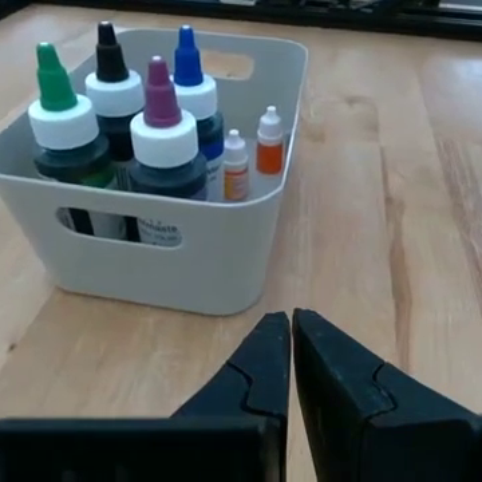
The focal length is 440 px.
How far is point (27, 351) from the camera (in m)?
0.213
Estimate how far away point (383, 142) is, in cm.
36.9
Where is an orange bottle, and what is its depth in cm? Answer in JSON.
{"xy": [268, 149], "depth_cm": 30.6}
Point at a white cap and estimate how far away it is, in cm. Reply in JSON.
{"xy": [66, 131], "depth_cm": 18.4}
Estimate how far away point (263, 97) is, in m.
0.329
